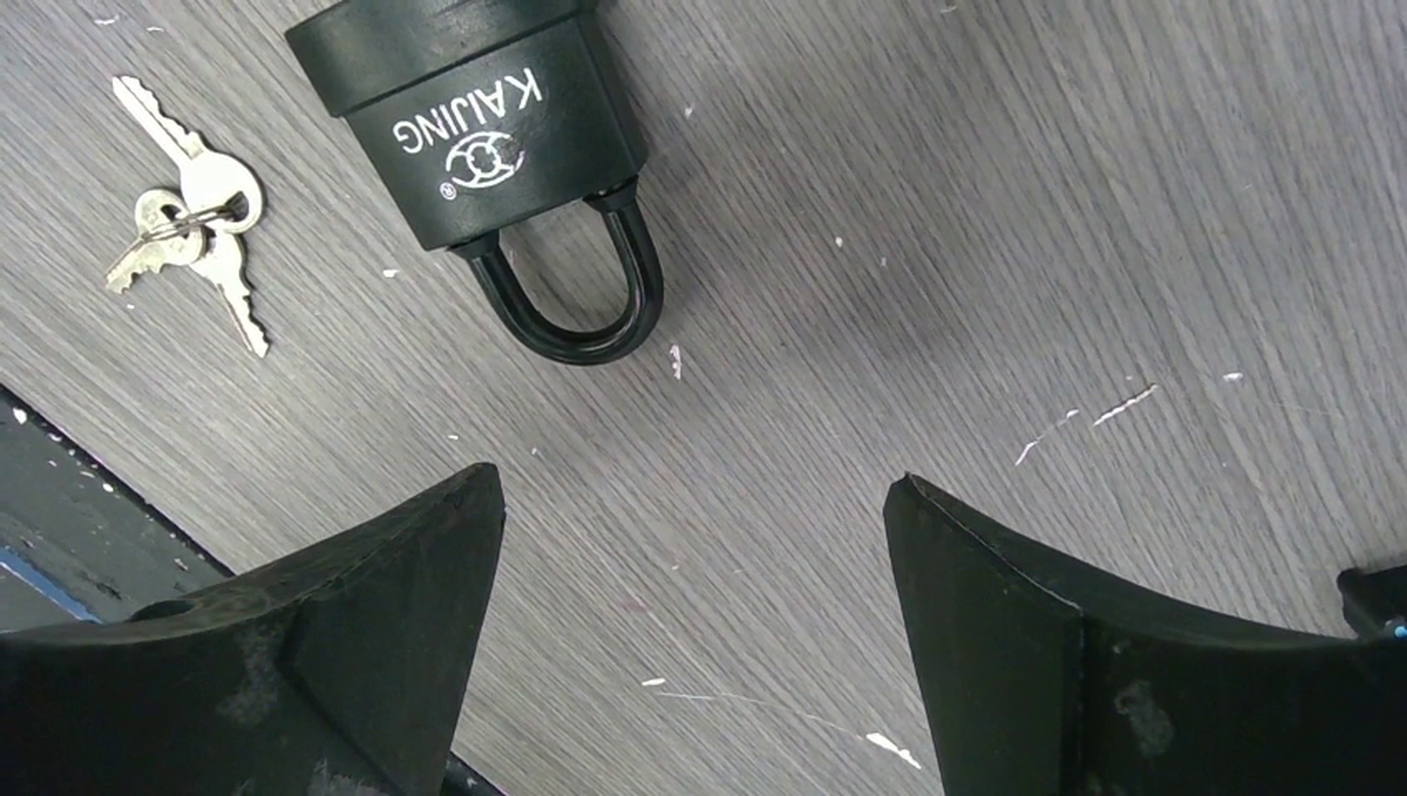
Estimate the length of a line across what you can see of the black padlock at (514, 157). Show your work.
Physical span ~ 5.3 cm
Edge pixels: (408, 221), (624, 91)
Apparent span = sqrt((624 - 408)**2 + (221 - 91)**2) = 252 px
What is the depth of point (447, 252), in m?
0.16
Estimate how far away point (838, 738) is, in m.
0.26
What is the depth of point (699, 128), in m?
0.16
